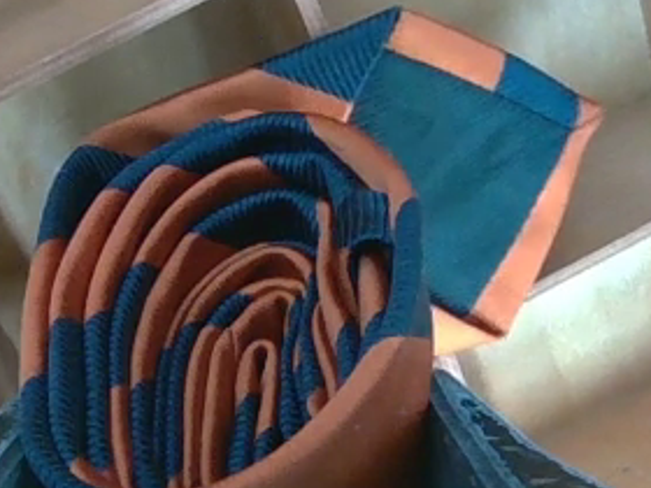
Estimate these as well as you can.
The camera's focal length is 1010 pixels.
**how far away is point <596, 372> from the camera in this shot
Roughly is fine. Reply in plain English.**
The distance from the camera to point <596, 372> is 28cm.

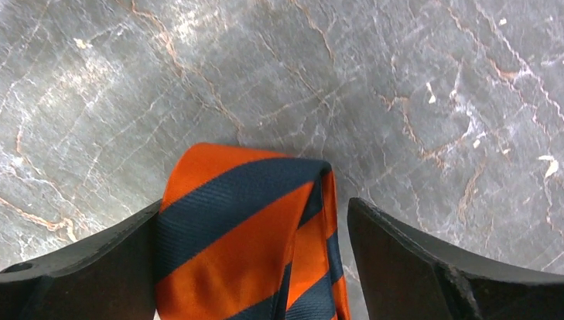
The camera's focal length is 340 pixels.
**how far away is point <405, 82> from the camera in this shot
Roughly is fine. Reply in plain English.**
The distance from the camera to point <405, 82> is 15cm.

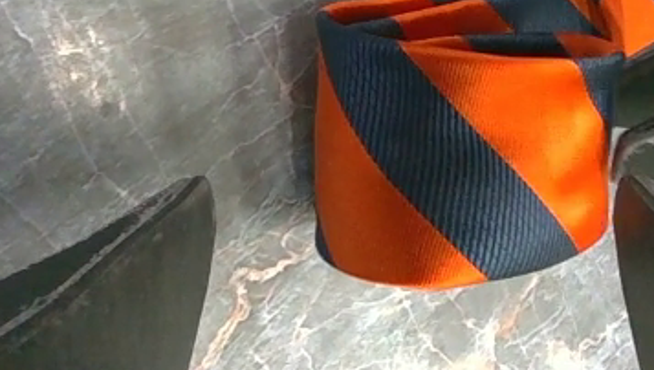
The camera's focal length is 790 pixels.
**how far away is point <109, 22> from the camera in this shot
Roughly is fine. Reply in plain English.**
The distance from the camera to point <109, 22> is 15cm.

